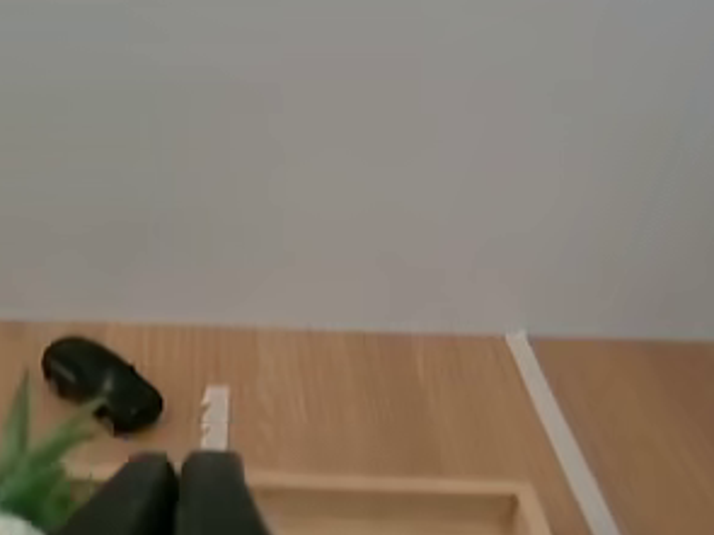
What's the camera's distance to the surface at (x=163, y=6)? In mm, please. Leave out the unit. 437
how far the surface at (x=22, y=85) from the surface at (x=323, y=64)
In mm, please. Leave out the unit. 148
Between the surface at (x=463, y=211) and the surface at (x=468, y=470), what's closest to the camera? surface at (x=468, y=470)
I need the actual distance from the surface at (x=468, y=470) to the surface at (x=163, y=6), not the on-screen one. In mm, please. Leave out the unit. 258
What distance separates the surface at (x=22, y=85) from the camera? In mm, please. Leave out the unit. 451
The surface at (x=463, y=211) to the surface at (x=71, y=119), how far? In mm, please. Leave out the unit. 208
